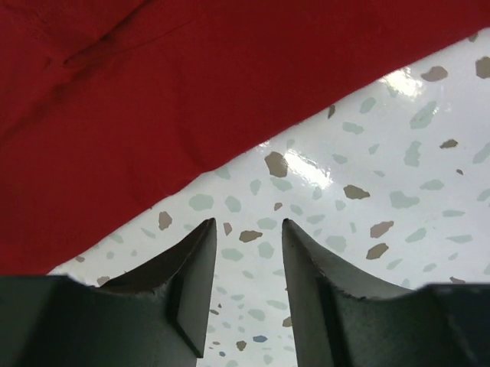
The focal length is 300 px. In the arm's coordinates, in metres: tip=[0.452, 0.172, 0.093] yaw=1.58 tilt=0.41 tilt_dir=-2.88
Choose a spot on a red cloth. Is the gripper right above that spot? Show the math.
Red cloth: at (116, 112)
Spot straight below the gripper: (261, 162)
Offset right in the picture ≈ -0.102 m
Offset up in the picture ≈ 0.035 m
Picture right, in the arm's axes = (cos(yaw), sin(yaw)) = (cos(1.58), sin(1.58)) = (-0.009, 1.000)
Picture up, in the arm's axes = (-sin(yaw), cos(yaw)) = (-1.000, -0.009)
Move = offset right × picture right + offset up × picture up = -0.102 × (-0.009, 1.000) + 0.035 × (-1.000, -0.009) = (-0.034, -0.102) m
Target = tip + move = (0.452, 0.172) + (-0.034, -0.102) = (0.418, 0.070) m
Distance to move = √((-0.034)² + (-0.102)²) = 0.108 m
Lined up (within 0.02 m)? 0.108 ≥ 0.02, so no
